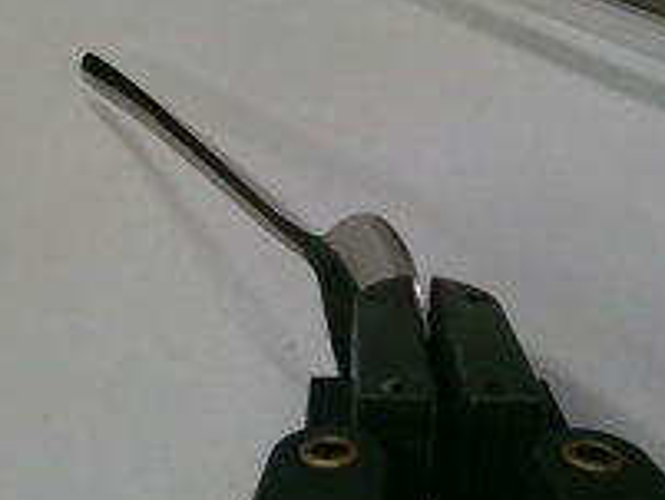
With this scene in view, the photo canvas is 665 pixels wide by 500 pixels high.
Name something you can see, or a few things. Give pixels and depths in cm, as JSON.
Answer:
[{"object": "spoon", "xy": [276, 210], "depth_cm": 19.1}]

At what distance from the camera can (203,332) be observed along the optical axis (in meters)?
0.17

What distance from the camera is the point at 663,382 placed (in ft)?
0.47

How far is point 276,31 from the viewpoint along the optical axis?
0.24 metres

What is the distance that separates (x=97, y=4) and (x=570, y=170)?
0.18m

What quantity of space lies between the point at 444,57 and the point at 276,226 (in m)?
0.07

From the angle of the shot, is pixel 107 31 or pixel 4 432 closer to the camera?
pixel 4 432

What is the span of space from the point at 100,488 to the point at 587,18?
0.597 ft

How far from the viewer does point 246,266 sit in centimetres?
18.1

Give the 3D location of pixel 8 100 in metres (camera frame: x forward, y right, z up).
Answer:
(0.245, -0.108, 0.050)

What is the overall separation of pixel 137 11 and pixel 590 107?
0.16 m

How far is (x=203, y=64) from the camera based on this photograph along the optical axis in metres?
0.24

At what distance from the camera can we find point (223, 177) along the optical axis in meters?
0.20

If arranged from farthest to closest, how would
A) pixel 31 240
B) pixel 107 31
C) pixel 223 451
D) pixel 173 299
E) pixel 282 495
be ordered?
pixel 107 31
pixel 31 240
pixel 173 299
pixel 223 451
pixel 282 495

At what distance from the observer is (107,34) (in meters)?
0.26

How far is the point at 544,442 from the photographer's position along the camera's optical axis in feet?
0.23

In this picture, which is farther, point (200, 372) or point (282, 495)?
point (200, 372)

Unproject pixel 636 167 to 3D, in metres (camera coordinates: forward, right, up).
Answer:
(0.175, 0.074, 0.020)
